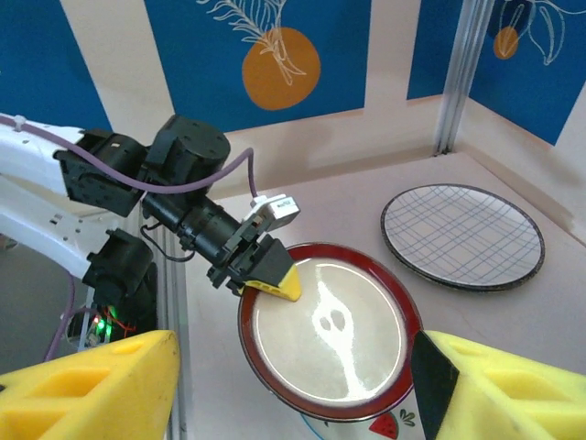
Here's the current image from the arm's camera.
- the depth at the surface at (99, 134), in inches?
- Close to 15.3 in.
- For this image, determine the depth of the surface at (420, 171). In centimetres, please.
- Its depth is about 83.8 cm.
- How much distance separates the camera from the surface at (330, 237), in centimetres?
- I'd say 68.8 cm.
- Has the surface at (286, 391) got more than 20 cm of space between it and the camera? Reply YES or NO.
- YES
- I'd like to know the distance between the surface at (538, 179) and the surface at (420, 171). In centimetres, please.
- Roughly 23.2 cm in a straight line.
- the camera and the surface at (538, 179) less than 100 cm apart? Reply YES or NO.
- YES
